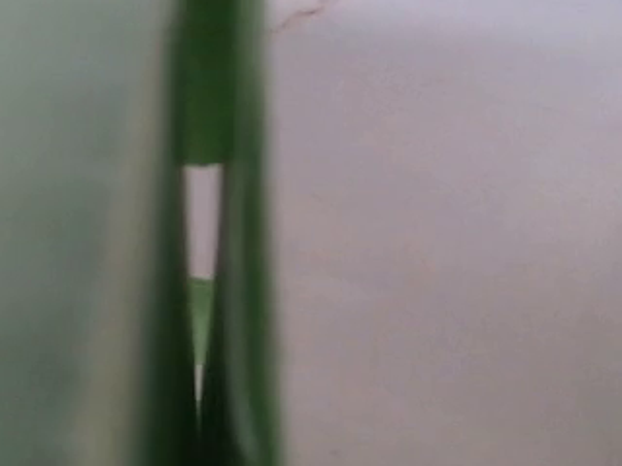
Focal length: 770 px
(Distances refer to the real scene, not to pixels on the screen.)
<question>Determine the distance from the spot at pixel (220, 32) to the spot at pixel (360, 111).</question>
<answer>My estimate is 3.1 cm.</answer>
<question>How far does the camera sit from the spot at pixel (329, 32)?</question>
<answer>The depth is 14.7 cm.</answer>
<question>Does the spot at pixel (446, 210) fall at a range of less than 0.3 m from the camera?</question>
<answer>Yes</answer>
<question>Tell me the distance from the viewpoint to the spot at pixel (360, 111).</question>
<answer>That's 14.1 cm.</answer>
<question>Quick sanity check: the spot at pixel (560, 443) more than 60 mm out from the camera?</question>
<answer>Yes</answer>
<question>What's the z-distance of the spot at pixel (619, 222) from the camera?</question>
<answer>Estimated at 13.6 cm.</answer>
